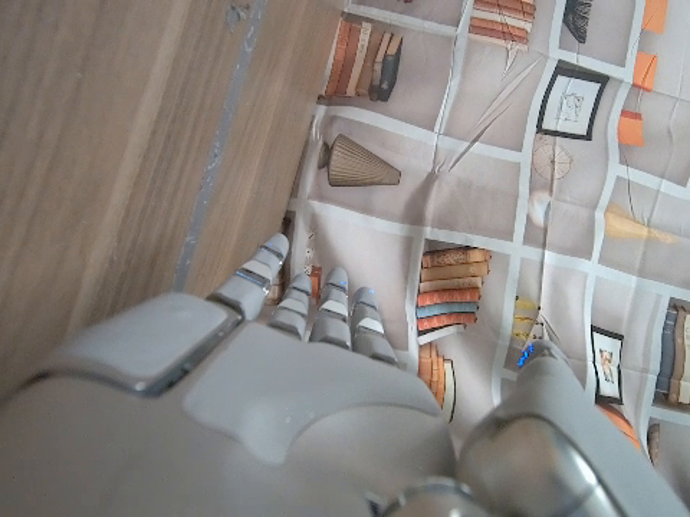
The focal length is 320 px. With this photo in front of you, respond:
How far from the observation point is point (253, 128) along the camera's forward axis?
12.03 inches

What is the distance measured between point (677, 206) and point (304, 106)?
2.107ft

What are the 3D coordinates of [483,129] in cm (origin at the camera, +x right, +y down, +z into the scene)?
(23.5, -20.0, 53.2)

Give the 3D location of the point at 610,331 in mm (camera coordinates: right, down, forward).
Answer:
(449, 114, 510)

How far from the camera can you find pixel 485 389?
0.513m

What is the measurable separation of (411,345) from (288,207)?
0.279 m

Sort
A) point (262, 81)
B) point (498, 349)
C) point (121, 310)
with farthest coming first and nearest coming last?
point (498, 349) → point (262, 81) → point (121, 310)

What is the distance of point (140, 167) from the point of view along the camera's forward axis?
174 mm

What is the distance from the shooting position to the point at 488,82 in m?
0.524

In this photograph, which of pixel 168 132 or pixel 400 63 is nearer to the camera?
pixel 168 132

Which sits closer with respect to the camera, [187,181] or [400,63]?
[187,181]

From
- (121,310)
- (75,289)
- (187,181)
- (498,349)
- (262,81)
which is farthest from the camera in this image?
(498,349)

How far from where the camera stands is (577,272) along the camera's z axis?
0.491m

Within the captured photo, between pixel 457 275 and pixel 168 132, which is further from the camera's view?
pixel 457 275

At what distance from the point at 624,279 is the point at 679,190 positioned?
0.571 ft

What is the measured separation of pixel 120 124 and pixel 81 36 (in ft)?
0.110

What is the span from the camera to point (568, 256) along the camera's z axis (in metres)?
0.493

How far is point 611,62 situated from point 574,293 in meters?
0.373

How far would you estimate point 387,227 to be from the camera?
1.728ft

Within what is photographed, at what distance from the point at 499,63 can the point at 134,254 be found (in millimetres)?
582

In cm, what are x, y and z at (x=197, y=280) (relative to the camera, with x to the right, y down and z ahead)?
(-12.1, 1.8, 27.1)

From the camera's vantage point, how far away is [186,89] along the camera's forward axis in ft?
0.638

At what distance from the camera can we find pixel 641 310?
518mm
